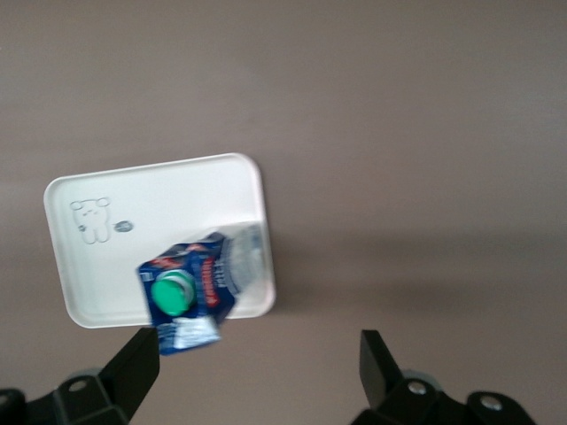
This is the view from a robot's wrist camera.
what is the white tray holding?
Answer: the blue carton with the green cap is on the white tray.
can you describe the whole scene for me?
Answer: a white tray with rounded corners and a little bear drawing sits on a plain brownish-grey surface. a blue carton with a green cap is on the tray, partly hanging over its edge. two black gripper fingers come in from the bottom of the view.
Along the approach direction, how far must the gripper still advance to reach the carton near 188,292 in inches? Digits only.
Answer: 5.0
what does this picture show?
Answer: it shows a robot gripper's view of a blue carton with a green cap on a white tray.
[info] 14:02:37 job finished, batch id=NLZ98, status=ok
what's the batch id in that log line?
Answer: the batch id is NLZ98.
